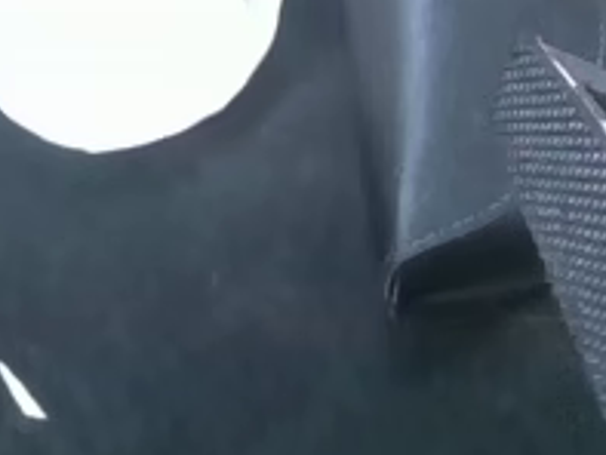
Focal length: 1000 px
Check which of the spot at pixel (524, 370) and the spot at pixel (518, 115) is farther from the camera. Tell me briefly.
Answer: That's the spot at pixel (524, 370).
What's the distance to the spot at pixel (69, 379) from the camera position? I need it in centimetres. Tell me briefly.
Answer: It's about 28.5 centimeters away.
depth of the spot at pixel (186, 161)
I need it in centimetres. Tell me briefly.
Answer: 29.8 centimeters, roughly.
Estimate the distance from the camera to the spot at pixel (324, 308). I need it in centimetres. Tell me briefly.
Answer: It's about 28.2 centimeters away.
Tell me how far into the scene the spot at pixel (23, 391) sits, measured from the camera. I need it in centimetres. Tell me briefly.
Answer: About 28.6 centimeters from the camera.
